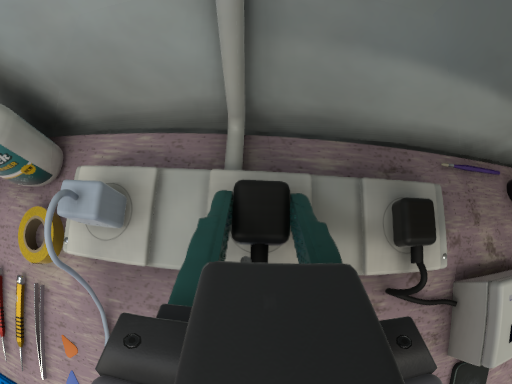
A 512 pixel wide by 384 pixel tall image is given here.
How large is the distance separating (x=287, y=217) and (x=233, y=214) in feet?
0.106

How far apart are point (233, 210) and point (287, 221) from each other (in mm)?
33

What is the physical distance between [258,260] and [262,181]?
48 millimetres

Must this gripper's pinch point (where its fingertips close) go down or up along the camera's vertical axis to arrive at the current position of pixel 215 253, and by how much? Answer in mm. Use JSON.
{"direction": "down", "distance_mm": 18}

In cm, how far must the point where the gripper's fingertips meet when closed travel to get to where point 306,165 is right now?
10.6

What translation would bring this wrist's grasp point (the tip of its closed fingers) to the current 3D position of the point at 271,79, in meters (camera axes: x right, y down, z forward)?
(0.010, -0.102, 0.038)

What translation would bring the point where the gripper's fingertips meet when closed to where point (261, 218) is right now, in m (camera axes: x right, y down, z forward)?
(0.000, 0.008, -0.015)

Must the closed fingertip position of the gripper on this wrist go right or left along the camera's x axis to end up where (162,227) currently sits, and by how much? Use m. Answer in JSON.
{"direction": "left", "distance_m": 0.081}

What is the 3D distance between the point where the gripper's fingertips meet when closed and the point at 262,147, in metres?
0.107

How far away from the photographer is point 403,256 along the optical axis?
19.6 cm

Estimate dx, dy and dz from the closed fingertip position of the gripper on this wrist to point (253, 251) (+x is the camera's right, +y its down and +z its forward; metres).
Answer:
(-0.005, 0.028, -0.015)

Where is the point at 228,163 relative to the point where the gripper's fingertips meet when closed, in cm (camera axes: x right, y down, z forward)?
(-2.8, -3.3, 6.5)

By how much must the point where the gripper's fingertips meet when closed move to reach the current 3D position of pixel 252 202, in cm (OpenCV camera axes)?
(-0.5, -0.1, -1.3)

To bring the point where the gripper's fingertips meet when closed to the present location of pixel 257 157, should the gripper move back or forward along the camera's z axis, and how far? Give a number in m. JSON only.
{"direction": "forward", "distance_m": 0.090}

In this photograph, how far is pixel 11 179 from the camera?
0.208 meters

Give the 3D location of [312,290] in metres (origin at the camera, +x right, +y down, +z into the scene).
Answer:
(0.010, 0.017, 0.042)

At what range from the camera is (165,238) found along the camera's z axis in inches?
8.01

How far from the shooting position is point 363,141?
302 millimetres

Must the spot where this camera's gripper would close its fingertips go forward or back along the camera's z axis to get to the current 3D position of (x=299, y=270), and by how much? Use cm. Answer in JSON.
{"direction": "back", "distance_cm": 12.1}

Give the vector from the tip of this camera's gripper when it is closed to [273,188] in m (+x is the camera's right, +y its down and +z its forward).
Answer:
(0.007, -0.010, -0.010)
